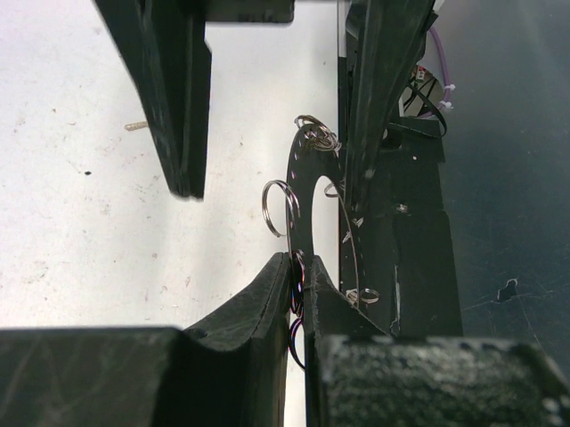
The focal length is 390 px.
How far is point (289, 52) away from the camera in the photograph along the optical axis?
0.53m

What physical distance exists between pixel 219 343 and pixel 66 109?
49.1cm

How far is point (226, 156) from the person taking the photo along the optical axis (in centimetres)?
46.0

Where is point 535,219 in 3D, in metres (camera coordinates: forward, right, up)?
(0.456, 0.313, -0.007)

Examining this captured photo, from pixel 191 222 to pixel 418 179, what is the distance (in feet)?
0.89

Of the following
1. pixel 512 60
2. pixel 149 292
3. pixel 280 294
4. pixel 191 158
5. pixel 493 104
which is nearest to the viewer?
pixel 280 294

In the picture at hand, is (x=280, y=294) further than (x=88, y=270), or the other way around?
(x=88, y=270)

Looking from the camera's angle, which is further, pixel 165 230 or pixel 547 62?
pixel 547 62

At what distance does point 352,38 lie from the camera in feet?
1.76

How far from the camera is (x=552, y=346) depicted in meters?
0.40

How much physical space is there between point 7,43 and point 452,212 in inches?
23.13

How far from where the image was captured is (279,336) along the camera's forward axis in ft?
0.29

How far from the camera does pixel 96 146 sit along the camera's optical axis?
0.45 m

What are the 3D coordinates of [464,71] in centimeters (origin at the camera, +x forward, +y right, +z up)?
(54.5, 26.2, 20.7)

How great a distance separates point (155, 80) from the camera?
12.2cm

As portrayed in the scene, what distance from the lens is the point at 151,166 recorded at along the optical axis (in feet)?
1.47

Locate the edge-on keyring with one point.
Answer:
(293,177)

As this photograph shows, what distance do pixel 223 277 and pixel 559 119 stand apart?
514mm
